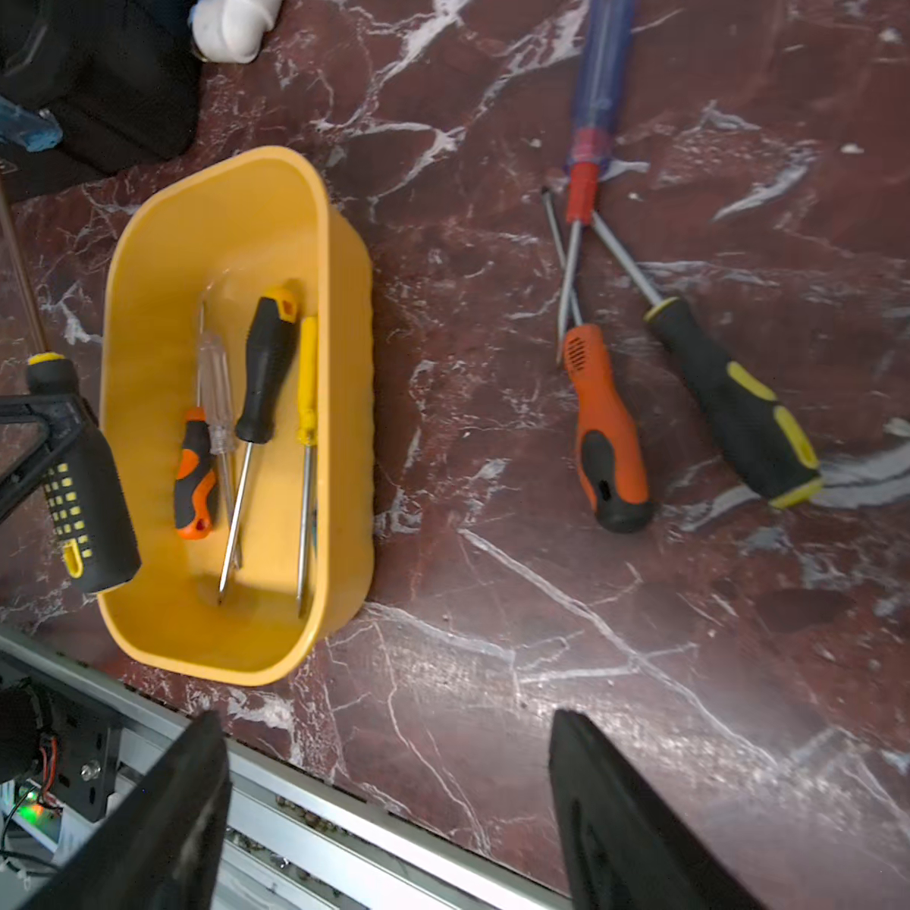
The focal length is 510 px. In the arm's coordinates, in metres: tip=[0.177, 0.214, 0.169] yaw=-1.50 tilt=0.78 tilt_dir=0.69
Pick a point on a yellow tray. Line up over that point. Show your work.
Yellow tray: at (242, 229)
Spot straight below the gripper: (560, 616)
Offset right in the picture ≈ -0.173 m
Offset up in the picture ≈ 0.205 m
Picture right, in the arm's axes = (cos(yaw), sin(yaw)) = (cos(-1.50), sin(-1.50)) = (0.071, -0.997)
Picture up, in the arm's axes = (-sin(yaw), cos(yaw)) = (0.997, 0.071)
Move = offset right × picture right + offset up × picture up = -0.173 × (0.071, -0.997) + 0.205 × (0.997, 0.071) = (0.192, 0.187) m
Goal = tip + move = (0.177, 0.214) + (0.192, 0.187) = (0.369, 0.401) m
Distance to move = √(0.192² + 0.187²) = 0.268 m
Already lined up (within 0.02 m)? 0.268 ≥ 0.02, so no
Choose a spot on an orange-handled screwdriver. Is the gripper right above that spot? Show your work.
Orange-handled screwdriver: at (606, 444)
Spot straight below the gripper: (560, 616)
Offset right in the picture ≈ 0.026 m
Offset up in the picture ≈ 0.068 m
Picture right, in the arm's axes = (cos(yaw), sin(yaw)) = (cos(-1.50), sin(-1.50)) = (0.071, -0.997)
Picture up, in the arm's axes = (-sin(yaw), cos(yaw)) = (0.997, 0.071)
Move = offset right × picture right + offset up × picture up = 0.026 × (0.071, -0.997) + 0.068 × (0.997, 0.071) = (0.070, -0.021) m
Goal = tip + move = (0.177, 0.214) + (0.070, -0.021) = (0.247, 0.193) m
Distance to move = √(0.070² + (-0.021)²) = 0.073 m
Lined up (within 0.02 m)? 0.073 ≥ 0.02, so no
